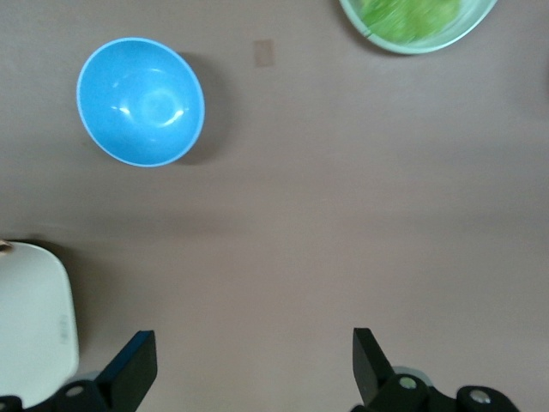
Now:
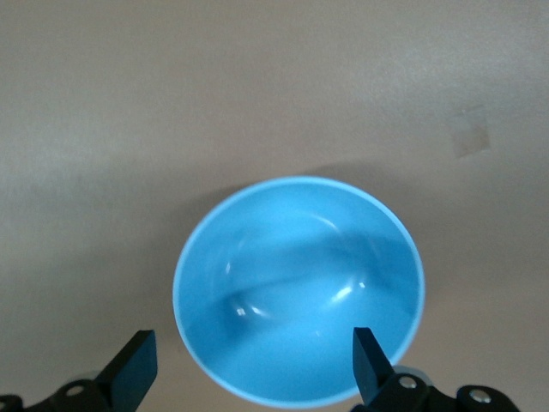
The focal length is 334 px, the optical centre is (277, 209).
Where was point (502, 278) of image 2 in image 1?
[271, 142]
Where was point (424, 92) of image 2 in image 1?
[239, 23]
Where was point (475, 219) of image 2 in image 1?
[260, 103]
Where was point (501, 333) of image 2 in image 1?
[268, 176]
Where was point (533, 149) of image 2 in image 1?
[294, 71]
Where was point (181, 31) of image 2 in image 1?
out of view
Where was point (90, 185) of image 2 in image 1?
[45, 27]
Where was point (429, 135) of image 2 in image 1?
[239, 48]
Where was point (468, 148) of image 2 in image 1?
[260, 61]
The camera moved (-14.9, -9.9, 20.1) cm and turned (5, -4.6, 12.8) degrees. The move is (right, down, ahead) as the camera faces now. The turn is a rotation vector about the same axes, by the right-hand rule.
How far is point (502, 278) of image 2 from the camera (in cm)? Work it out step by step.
In image 1: (271, 142)
Lens distortion: small
Corrected for the turn = (271, 142) rotated by (-5, 4.6, -12.8) degrees = (286, 172)
Parallax in x = 286 - 502 = -216 px
Pixels from centre = 286 - 277 = 9 px
Depth = (focal length · move right - pixels from centre · move ahead) / parallax = (334 · (-14.9) - 9 · 20.1) / (-216) = (-4976.6 - 180.9) / (-216) = -5157.5 / (-216) = 23.9 cm
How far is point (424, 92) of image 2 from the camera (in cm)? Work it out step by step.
In image 1: (239, 23)
Lens distortion: small
Corrected for the turn = (239, 23) rotated by (-5, 4.6, -12.8) degrees = (232, 70)
Parallax in x = 232 - 424 = -192 px
Pixels from centre = 232 - 277 = -45 px
Depth = (focal length · move right - pixels from centre · move ahead) / parallax = (334 · (-14.9) - (-45) · 20.1) / (-192) = (-4976.6 - (-904.5)) / (-192) = -4072.1 / (-192) = 21.2 cm
